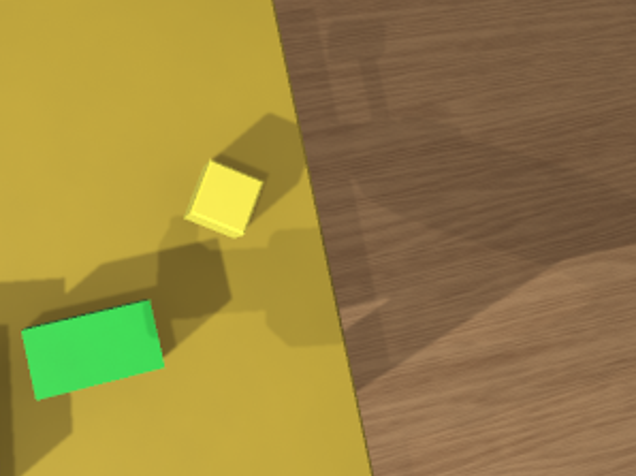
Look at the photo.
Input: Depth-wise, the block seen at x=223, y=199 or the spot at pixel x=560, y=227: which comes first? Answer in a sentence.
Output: From the camera's viewpoint, the closer of the block seen at x=223, y=199 and the spot at pixel x=560, y=227 is the block seen at x=223, y=199.
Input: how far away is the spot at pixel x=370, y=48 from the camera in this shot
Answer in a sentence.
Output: The scene depth at the spot at pixel x=370, y=48 is 139.1 cm.
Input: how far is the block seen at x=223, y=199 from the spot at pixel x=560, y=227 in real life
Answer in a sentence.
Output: distance from the spot at pixel x=560, y=227 to the block seen at x=223, y=199 is roughly 124.9 cm
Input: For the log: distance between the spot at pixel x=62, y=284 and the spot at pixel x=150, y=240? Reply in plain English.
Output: Straight-line distance, the spot at pixel x=62, y=284 to the spot at pixel x=150, y=240: 4.4 cm.
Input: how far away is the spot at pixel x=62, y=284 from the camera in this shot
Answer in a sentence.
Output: From the look of it, the spot at pixel x=62, y=284 is 32.8 cm from the camera.
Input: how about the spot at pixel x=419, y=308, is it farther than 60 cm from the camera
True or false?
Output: True
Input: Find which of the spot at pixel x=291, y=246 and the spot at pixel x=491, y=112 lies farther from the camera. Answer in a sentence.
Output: Of the spot at pixel x=291, y=246 and the spot at pixel x=491, y=112, the camera is farther from the spot at pixel x=491, y=112.
